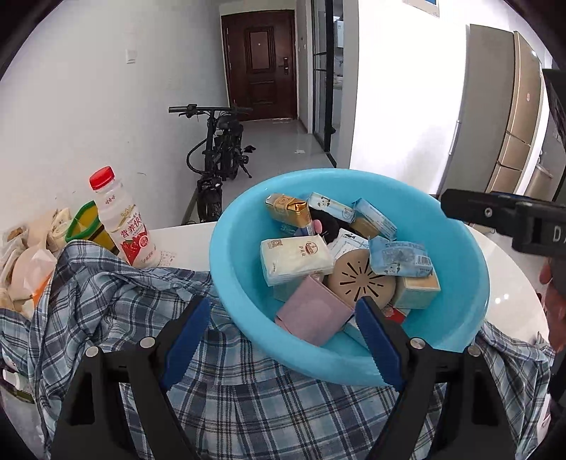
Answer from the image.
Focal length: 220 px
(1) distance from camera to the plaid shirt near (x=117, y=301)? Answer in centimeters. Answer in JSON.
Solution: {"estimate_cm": 22.9}
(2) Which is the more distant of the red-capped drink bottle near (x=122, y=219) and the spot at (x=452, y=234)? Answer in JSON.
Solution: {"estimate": "red-capped drink bottle near (x=122, y=219)"}
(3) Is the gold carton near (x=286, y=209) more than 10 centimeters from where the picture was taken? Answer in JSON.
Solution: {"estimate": true}
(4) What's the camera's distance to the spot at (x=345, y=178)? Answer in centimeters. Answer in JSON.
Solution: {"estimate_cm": 28.7}
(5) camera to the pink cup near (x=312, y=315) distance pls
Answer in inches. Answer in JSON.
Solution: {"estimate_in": 8.3}
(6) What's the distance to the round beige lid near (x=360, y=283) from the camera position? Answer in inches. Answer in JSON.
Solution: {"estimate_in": 9.0}
